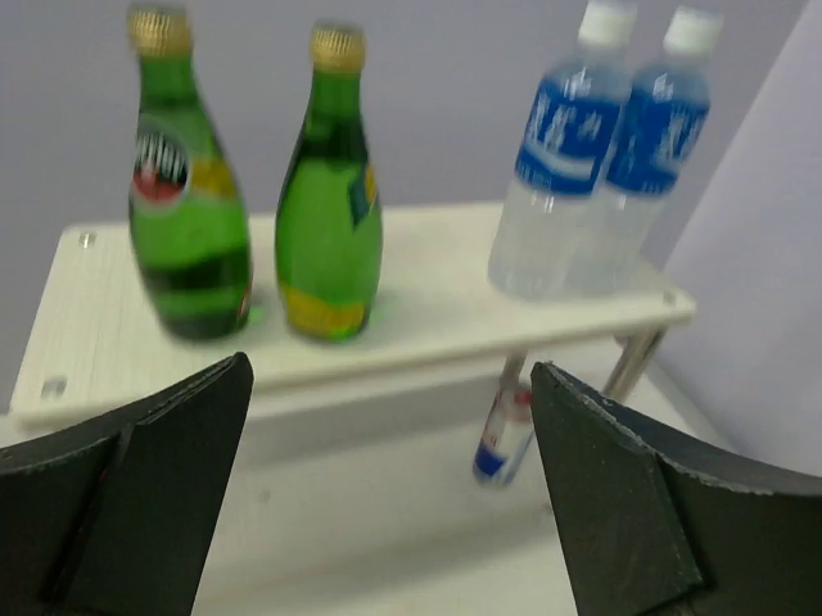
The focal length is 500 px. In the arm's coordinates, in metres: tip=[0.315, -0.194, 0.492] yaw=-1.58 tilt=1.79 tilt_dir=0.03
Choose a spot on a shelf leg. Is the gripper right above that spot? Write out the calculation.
Shelf leg: at (640, 347)
Where the gripper would land: (352, 574)
Gap right in the picture ≈ 0.246 m
Gap up in the picture ≈ 0.244 m
Picture right, in the arm's axes = (cos(yaw), sin(yaw)) = (cos(-1.58), sin(-1.58)) = (-0.009, -1.000)
Picture up, in the arm's axes = (-sin(yaw), cos(yaw)) = (1.000, -0.009)
Move = gap right × picture right + gap up × picture up = 0.246 × (-0.009, -1.000) + 0.244 × (1.000, -0.009) = (0.242, -0.248) m
New position = tip + move = (0.315, -0.194) + (0.242, -0.248) = (0.557, -0.442) m
Distance to move = √(0.242² + (-0.248)²) = 0.347 m
Lined up (within 0.02 m)? 0.347 ≥ 0.02, so no
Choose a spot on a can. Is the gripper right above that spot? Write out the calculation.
Can: at (509, 426)
Where the gripper would land: (352, 574)
Gap right in the picture ≈ 0.152 m
Gap up in the picture ≈ 0.234 m
Picture right, in the arm's axes = (cos(yaw), sin(yaw)) = (cos(-1.58), sin(-1.58)) = (-0.009, -1.000)
Picture up, in the arm's axes = (-sin(yaw), cos(yaw)) = (1.000, -0.009)
Move = gap right × picture right + gap up × picture up = 0.152 × (-0.009, -1.000) + 0.234 × (1.000, -0.009) = (0.233, -0.154) m
New position = tip + move = (0.315, -0.194) + (0.233, -0.154) = (0.548, -0.348) m
Distance to move = √(0.233² + (-0.154)²) = 0.279 m
Lined up (within 0.02 m)? 0.279 ≥ 0.02, so no
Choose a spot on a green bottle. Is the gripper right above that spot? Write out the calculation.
Green bottle: at (329, 218)
Where the gripper would land: (352, 574)
Gap right in the picture ≈ -0.036 m
Gap up in the picture ≈ 0.148 m
Picture right, in the arm's axes = (cos(yaw), sin(yaw)) = (cos(-1.58), sin(-1.58)) = (-0.009, -1.000)
Picture up, in the arm's axes = (-sin(yaw), cos(yaw)) = (1.000, -0.009)
Move = gap right × picture right + gap up × picture up = -0.036 × (-0.009, -1.000) + 0.148 × (1.000, -0.009) = (0.148, 0.035) m
New position = tip + move = (0.315, -0.194) + (0.148, 0.035) = (0.463, -0.159) m
Distance to move = √(0.148² + 0.035²) = 0.152 m
Lined up (within 0.02 m)? 0.152 ≥ 0.02, so no
